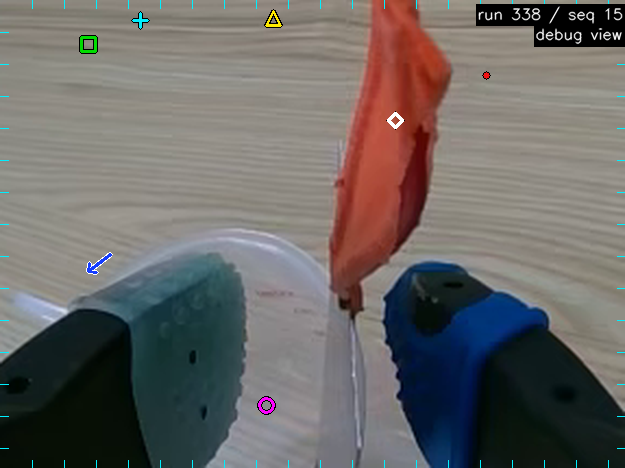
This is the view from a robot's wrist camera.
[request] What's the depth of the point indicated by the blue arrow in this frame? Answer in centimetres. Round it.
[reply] Relative to the camera, the point indicated by the blue arrow sits at a depth of 35 centimeters.
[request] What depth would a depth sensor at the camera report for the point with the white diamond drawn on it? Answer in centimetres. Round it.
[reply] Measured from the camera, the point with the white diamond drawn on it is 6 centimeters away.
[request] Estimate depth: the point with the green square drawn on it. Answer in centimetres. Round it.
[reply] Judging by eye, the point with the green square drawn on it is 44 centimeters from the camera.
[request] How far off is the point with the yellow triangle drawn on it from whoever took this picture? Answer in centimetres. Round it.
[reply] The point with the yellow triangle drawn on it has a depth from the camera of 37 centimeters.
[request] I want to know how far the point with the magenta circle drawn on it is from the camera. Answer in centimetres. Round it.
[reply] The camera sees the point with the magenta circle drawn on it at a depth of 27 centimeters.
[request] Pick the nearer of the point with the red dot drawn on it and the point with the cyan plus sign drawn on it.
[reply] In the comparison between the point with the red dot drawn on it and the point with the cyan plus sign drawn on it, the closer to the camera is the point with the red dot drawn on it.
